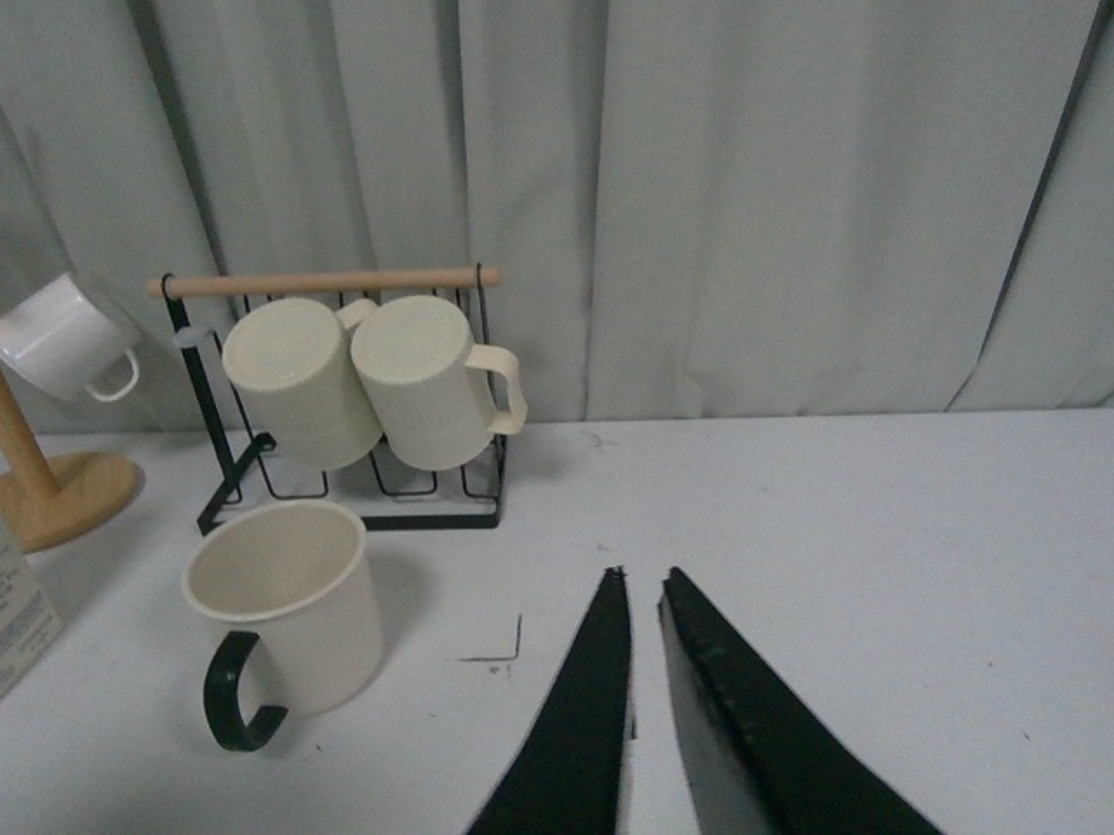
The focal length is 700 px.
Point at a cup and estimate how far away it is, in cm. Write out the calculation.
Pixel: (275, 581)
Edge pixels: (264, 508), (302, 714)
Apparent size = √((302 - 264)² + (714 - 508)²) = 209 px
Real size ≈ 11.5 cm
Distance from the camera = focal length × real size / apparent size = 700 × 11.5 / 209 = 38.5 cm
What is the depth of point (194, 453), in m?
0.619
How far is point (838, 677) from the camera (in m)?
0.394
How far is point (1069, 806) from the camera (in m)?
0.329
